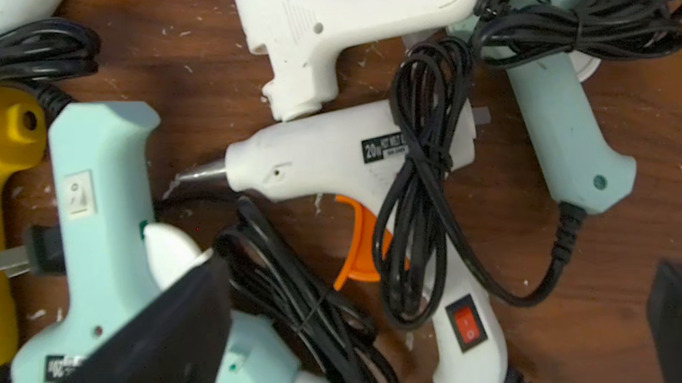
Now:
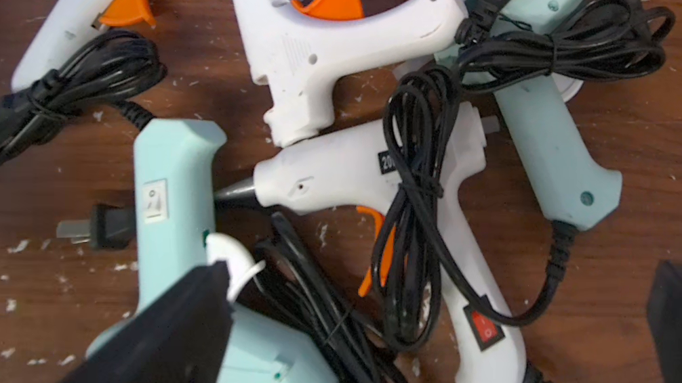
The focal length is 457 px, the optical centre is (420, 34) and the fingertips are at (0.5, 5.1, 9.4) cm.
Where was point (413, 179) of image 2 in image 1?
[423, 151]
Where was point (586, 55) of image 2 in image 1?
[609, 32]
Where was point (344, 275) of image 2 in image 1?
[323, 259]
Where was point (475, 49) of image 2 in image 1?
[498, 22]
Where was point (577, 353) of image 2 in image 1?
[562, 353]
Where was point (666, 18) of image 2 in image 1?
out of view
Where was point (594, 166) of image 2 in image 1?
[608, 150]
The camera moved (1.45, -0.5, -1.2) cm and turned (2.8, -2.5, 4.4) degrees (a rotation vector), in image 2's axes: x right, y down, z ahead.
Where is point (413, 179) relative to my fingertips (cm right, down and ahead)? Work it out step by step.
Match in image 1: (423, 151)
Lens distortion: small
Corrected for the turn = (423, 151) rotated by (-2.8, 2.5, -4.4) degrees = (453, 174)
Disparity in x = 453 - 413 = 40 px
Pixels from centre = 453 - 420 = 33 px
Depth = (focal length * move right - pixels from centre * move ahead) / disparity = (457 * 1.45 - 33 * (-1.2)) / 40 = (662.65 - (-39.6)) / 40 = 702.25 / 40 = 17.6 cm
Right of the camera ≈ -0.3 cm
Down from the camera ≈ 5.2 cm
From the fingertips = (right, down, depth) - fingertips = (-0.3, 5.2, 17.6) - (0.5, 5.1, 9.4) = (-0.8, 0.1, 8.2) cm
Between the fingers? no
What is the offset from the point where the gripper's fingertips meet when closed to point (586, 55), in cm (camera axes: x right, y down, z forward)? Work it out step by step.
Match in image 1: (609, 32)
Lens distortion: small
Corrected for the turn = (609, 32) rotated by (-2.8, 2.5, -4.4) degrees = (633, 39)
Disparity in x = 633 - 586 = 47 px
Pixels from centre = 633 - 420 = 213 px
Depth = (focal length * move right - pixels from centre * move ahead) / disparity = (457 * 1.45 - 213 * (-1.2)) / 47 = (662.65 - (-255.6)) / 47 = 918.25 / 47 = 19.5 cm
Right of the camera = (x - centre x) * depth / focal length = (586 - 420) * 19.5 / 457 = 7.1 cm
Down from the camera = (y - centre y) * depth / focal length = (55 - 34) * 19.5 / 457 = 0.9 cm
From the fingertips = (right, down, depth) - fingertips = (7.1, 0.9, 19.5) - (0.5, 5.1, 9.4) = (6.6, -4.2, 10.1) cm
Between the fingers? no
